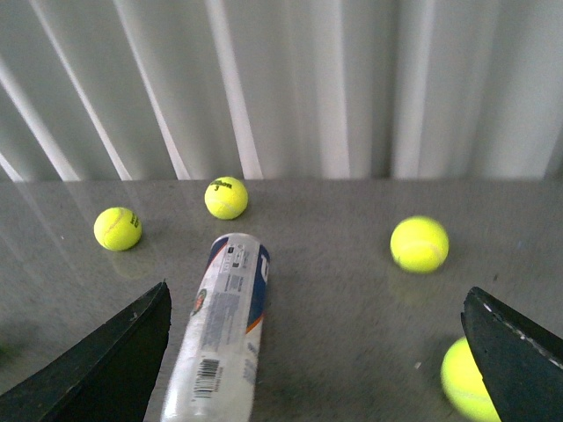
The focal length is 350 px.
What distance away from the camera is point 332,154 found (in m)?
0.63

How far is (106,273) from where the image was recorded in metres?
0.52

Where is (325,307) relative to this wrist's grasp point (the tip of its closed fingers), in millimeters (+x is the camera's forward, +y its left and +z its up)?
(320, -44, -88)

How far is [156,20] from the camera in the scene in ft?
1.76

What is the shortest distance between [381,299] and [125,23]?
541 millimetres

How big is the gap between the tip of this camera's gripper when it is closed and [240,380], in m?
0.24

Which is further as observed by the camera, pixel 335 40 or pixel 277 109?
pixel 277 109

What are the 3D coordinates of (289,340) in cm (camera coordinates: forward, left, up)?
(39.1, -0.9, -14.0)

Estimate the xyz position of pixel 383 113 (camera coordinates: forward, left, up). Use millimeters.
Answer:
(588, -172, 171)

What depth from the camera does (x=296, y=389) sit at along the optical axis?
347 mm

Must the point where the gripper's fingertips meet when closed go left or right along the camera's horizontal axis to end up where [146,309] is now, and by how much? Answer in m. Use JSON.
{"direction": "left", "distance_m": 0.041}

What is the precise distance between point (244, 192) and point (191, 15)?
0.943 ft

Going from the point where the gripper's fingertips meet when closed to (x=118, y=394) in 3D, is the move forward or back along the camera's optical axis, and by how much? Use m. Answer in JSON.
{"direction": "back", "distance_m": 0.026}

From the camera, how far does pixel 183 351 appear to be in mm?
319

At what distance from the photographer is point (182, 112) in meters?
0.63

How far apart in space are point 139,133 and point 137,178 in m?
0.10

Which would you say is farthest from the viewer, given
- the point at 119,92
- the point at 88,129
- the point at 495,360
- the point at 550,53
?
the point at 88,129

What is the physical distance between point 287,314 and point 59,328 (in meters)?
0.30

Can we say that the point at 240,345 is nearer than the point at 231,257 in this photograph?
Yes

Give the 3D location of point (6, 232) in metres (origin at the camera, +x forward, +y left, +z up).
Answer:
(0.656, 0.521, -0.032)

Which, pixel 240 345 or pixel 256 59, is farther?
pixel 256 59

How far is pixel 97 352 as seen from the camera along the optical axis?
2.76 inches

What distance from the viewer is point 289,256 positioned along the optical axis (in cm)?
50.0

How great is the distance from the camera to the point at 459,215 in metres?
0.52

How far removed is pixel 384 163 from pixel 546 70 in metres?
0.26

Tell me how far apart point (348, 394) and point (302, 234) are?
0.817 ft

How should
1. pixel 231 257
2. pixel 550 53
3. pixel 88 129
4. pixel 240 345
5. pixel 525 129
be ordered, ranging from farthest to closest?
pixel 88 129 > pixel 525 129 > pixel 550 53 > pixel 231 257 > pixel 240 345
